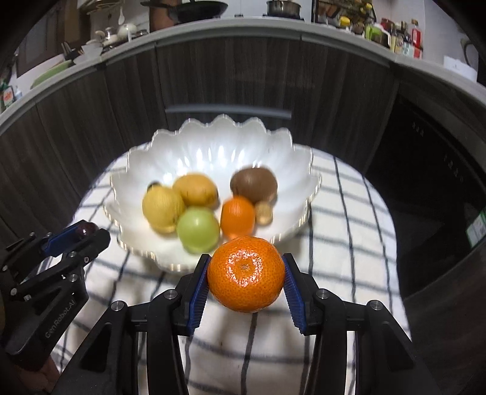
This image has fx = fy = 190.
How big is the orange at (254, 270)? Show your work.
True span ~ 4.3 cm
Edges: (210, 291), (281, 258)
Span in pixels = sqrt((281 - 210)**2 + (291 - 258)**2) = 78 px
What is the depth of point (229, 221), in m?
0.201
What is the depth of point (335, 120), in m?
0.643
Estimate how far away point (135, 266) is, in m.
0.203
